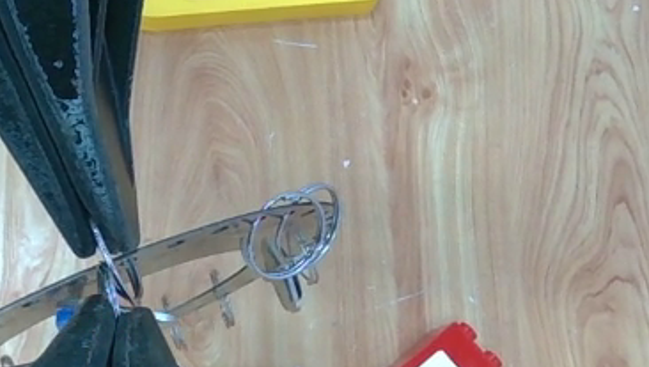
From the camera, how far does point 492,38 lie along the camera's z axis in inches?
17.29

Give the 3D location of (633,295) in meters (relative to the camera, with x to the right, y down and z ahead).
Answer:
(0.145, 0.055, 0.408)

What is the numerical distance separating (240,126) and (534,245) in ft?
0.514

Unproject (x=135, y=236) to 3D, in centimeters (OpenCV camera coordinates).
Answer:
(-3.8, 1.1, 15.1)

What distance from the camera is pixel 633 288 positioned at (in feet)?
1.343

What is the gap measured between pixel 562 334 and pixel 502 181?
79 millimetres

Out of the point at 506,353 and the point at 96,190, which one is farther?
the point at 506,353

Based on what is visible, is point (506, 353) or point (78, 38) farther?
point (506, 353)

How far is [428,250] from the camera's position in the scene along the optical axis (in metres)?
0.394

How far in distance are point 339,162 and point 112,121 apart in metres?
0.262

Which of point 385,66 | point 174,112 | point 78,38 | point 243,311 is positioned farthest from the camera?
point 385,66

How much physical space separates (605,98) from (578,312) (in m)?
0.116

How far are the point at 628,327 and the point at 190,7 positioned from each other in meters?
0.265

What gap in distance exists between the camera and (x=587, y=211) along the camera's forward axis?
417mm

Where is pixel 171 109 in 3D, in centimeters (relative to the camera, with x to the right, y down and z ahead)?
(-8.0, -3.9, 39.0)

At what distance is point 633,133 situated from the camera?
437mm

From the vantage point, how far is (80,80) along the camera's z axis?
120mm

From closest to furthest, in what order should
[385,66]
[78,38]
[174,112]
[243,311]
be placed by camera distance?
1. [78,38]
2. [243,311]
3. [174,112]
4. [385,66]

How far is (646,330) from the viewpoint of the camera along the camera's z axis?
0.403m

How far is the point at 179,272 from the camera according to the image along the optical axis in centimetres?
36.2

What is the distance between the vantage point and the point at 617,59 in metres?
0.449

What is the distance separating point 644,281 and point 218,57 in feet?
0.779

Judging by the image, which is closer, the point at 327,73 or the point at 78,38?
the point at 78,38
